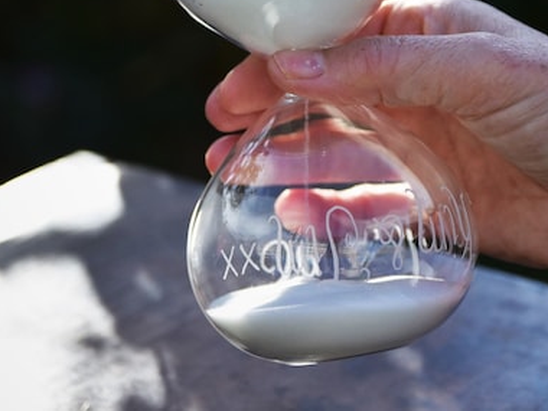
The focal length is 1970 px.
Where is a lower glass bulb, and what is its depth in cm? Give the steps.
Position in the image: (329, 235)
Edge pixels: (188, 253), (470, 218)
Apparent size = √((470 − 188)² + (253 − 218)²) = 284 px
Actual size ≈ 7.8 cm
Depth = focal length × actual size / apparent size = 1970 × 7.8 / 284 = 54.1 cm
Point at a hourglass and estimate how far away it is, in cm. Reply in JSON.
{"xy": [305, 166], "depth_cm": 54.2}
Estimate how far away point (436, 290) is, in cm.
54.3
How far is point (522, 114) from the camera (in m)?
0.553
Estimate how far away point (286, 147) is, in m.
0.548
